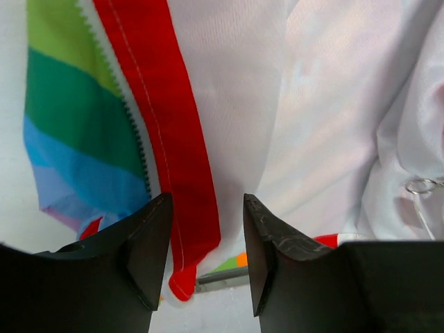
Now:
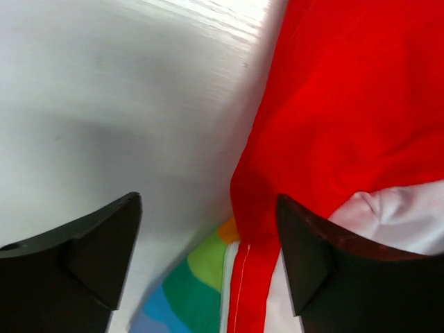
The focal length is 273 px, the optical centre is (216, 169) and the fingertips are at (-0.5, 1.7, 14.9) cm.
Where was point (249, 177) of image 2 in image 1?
out of view
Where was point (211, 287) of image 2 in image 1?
[82, 71]
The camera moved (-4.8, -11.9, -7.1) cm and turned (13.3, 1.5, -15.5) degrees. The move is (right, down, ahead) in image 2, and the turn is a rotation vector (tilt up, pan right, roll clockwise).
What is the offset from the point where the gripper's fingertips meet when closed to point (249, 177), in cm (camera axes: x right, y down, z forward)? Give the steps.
Match in image 1: out of view, so can't triangulate
Depth by eye ≈ 17.2 cm
Right of the camera = (x - centre x) × depth / focal length = (249 - 216) × 17.2 / 273 = 2.1 cm
Down from the camera = (y - centre y) × depth / focal length = (177 - 169) × 17.2 / 273 = 0.5 cm
From the fingertips = (right, down, depth) - fingertips = (2.1, 0.5, 17.2) - (-0.5, 1.7, 14.9) = (2.6, -1.2, 2.3) cm
Between the fingers? no
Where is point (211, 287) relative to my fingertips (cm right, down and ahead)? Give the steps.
Match in image 1: (82, 71)
Lens distortion: small
Corrected for the turn = (82, 71) rotated by (-13.3, -1.5, 15.5) degrees = (104, 106)
Parallax in y = 106 - 287 = -181 px
Pixels from centre = 106 - 169 = -63 px
Depth = (focal length × move down - pixels from centre × move ahead) / parallax = (273 × (-11.9) - (-63) × (-7.1)) / (-181) = (-3248.7 - 447.3) / (-181) = -3696 / (-181) = 20.4 cm
Right of the camera = (x - centre x) × depth / focal length = (211 - 216) × 20.4 / 273 = -0.4 cm
Down from the camera = (y - centre y) × depth / focal length = (287 - 169) × 20.4 / 273 = 8.8 cm
From the fingertips = (right, down, depth) - fingertips = (-0.4, 8.8, 20.4) - (-0.5, 1.7, 14.9) = (0.1, 7.1, 5.5) cm
Between the fingers? no
